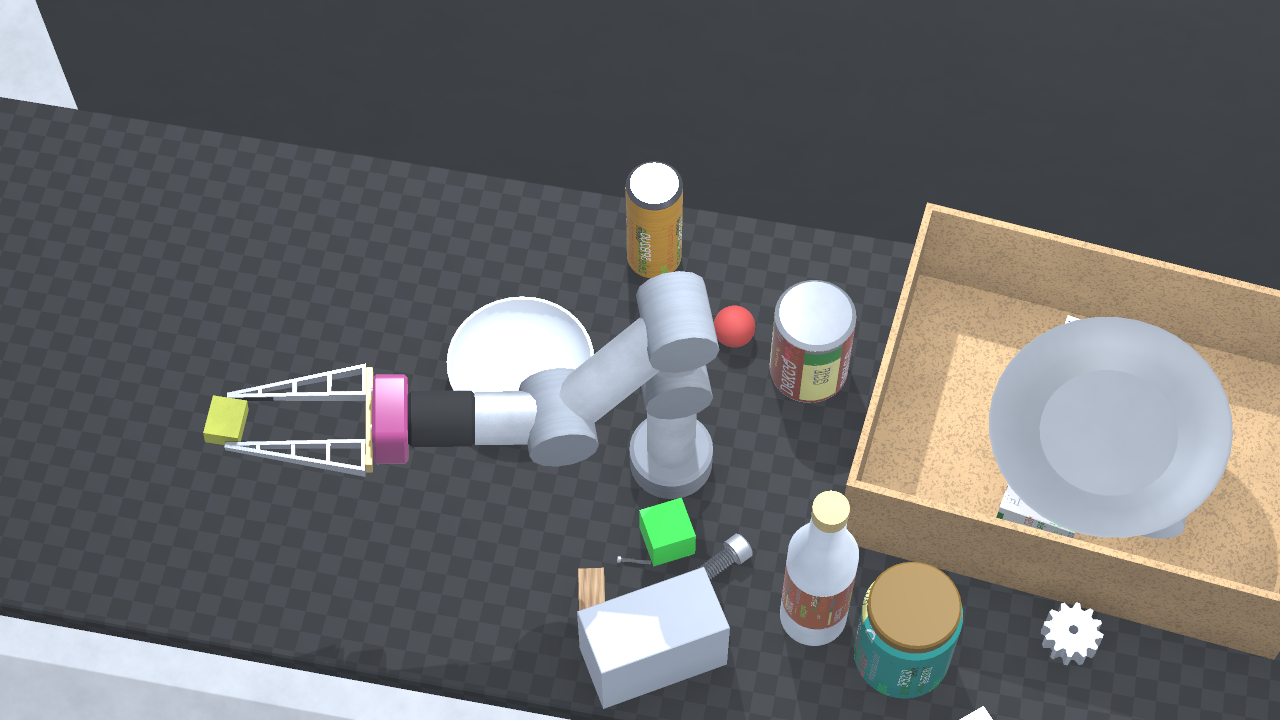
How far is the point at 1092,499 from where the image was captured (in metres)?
2.009

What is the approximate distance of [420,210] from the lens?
224.5 centimetres

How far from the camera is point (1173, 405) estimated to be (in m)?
2.038

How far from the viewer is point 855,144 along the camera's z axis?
8.700ft

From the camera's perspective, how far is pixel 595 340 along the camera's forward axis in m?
2.175

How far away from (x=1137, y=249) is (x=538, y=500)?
3.194 ft

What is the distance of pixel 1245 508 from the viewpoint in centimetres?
208.6

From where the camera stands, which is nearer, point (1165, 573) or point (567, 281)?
point (1165, 573)

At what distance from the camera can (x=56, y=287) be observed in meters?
2.206

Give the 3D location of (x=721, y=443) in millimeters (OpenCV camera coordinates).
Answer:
(76, 78, 2123)

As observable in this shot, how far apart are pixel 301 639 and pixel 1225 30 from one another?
112.2cm

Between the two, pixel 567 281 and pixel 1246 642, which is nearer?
pixel 1246 642

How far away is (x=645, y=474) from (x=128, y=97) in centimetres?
111.5

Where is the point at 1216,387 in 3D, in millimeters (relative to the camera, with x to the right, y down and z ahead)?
(512, 24, 2024)

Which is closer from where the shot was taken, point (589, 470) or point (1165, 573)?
point (1165, 573)

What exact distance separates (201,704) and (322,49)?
32.77 inches

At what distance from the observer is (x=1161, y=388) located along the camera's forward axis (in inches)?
80.54

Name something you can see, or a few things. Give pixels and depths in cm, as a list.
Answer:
- ball (734, 326): 213.9 cm
